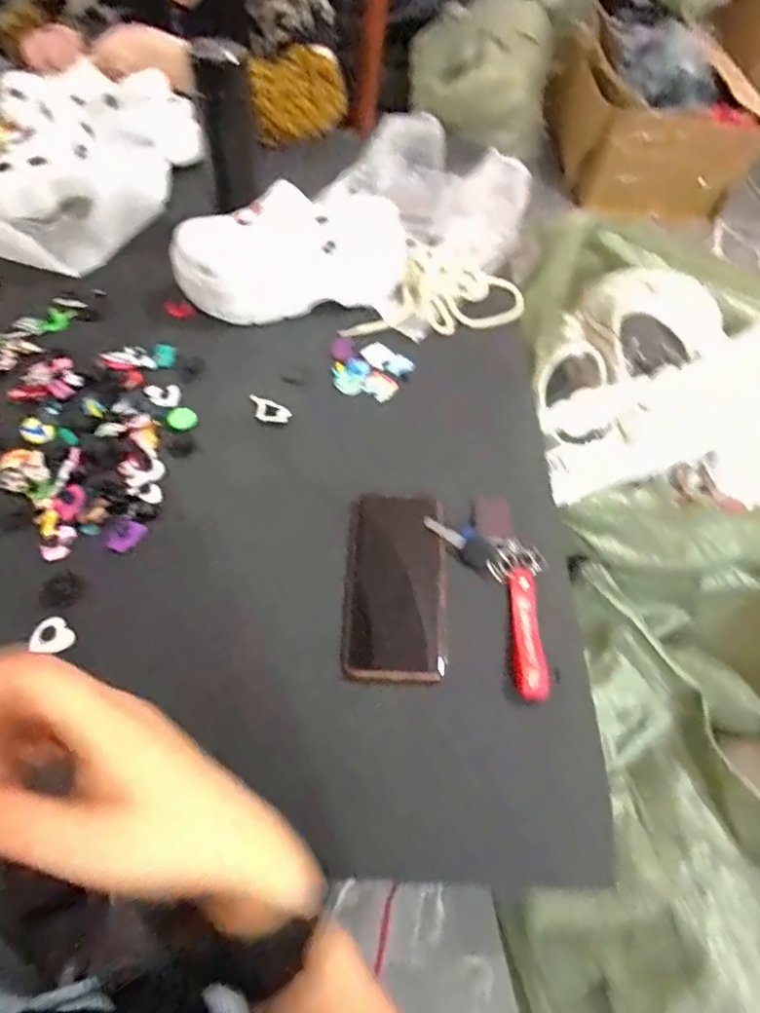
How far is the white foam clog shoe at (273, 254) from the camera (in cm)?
61.2
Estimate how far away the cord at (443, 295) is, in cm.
63.3
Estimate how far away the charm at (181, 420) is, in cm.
53.5
